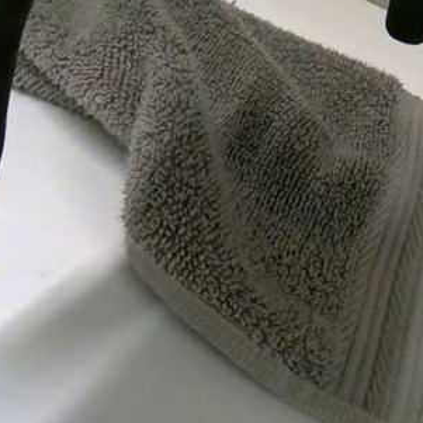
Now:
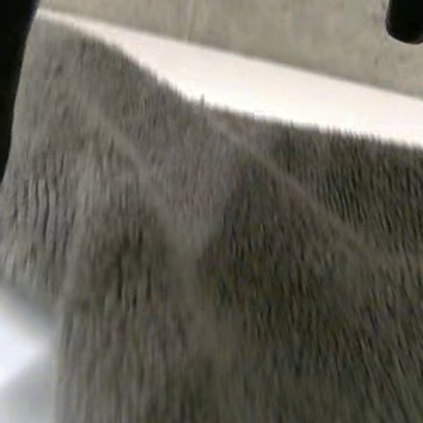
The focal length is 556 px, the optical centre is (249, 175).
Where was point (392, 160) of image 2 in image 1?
[370, 81]
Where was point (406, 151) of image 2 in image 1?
[382, 75]
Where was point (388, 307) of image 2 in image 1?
[339, 181]
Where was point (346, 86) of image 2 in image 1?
[361, 4]
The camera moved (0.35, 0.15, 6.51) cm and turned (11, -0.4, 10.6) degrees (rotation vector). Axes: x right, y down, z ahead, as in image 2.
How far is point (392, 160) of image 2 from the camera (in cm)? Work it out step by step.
In image 1: (370, 81)
Lens distortion: small
Corrected for the turn = (370, 81) rotated by (-11, 0.4, -10.6) degrees = (363, 167)
Disparity in x = 363 - 392 = -29 px
Pixels from centre = 363 - 249 = 114 px
Depth = (focal length * move right - pixels from centre * move ahead) / disparity = (556 * 0.35 - 114 * 6.51) / (-29) = (194.6 - 742.14) / (-29) = -547.54 / (-29) = 18.9 cm
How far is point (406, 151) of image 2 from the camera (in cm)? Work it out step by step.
In image 1: (382, 75)
Lens distortion: small
Corrected for the turn = (382, 75) rotated by (-11, 0.4, -10.6) degrees = (373, 160)
Disparity in x = 373 - 406 = -33 px
Pixels from centre = 373 - 249 = 124 px
Depth = (focal length * move right - pixels from centre * move ahead) / disparity = (556 * 0.35 - 124 * 6.51) / (-33) = (194.6 - 807.24) / (-33) = -612.64 / (-33) = 18.6 cm
